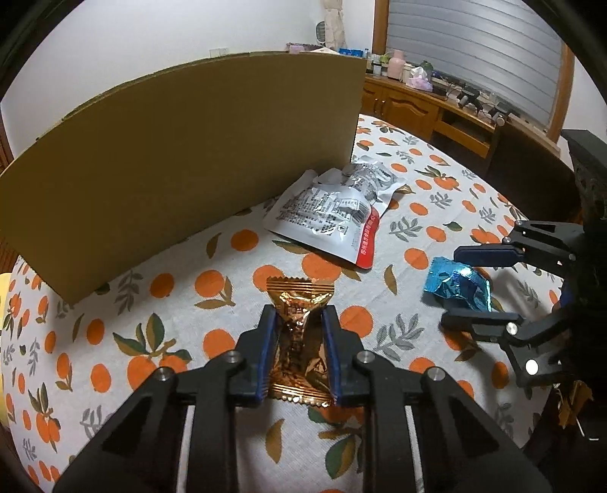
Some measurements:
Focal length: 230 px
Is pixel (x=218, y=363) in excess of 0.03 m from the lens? Yes
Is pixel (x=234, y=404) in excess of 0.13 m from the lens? No
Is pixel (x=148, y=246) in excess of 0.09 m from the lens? Yes
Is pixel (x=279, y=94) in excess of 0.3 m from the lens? No
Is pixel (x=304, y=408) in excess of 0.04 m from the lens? Yes
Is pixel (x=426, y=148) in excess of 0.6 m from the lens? No
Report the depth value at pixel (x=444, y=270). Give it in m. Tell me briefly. 0.14 m.
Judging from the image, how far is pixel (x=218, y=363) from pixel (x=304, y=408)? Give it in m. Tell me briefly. Straight line: 0.06 m.
